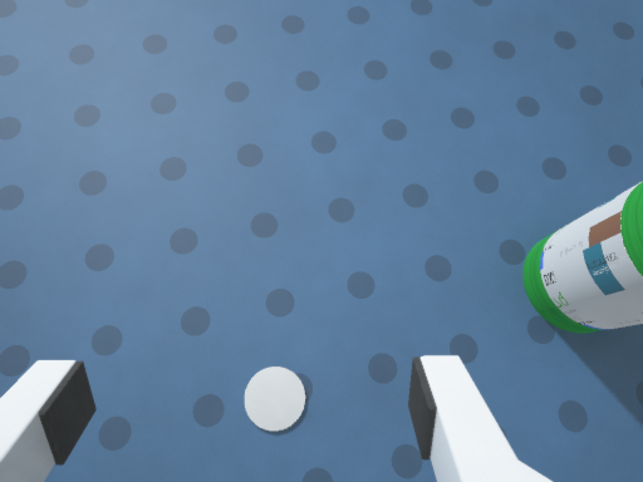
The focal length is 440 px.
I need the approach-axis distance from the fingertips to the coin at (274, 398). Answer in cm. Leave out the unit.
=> 5.6
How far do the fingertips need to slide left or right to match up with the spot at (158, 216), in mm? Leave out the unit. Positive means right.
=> -54
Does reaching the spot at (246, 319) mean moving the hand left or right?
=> left
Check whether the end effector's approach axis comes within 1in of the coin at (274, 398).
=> no
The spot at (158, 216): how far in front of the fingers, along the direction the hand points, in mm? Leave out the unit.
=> 106
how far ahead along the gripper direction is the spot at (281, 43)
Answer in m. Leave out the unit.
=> 0.172
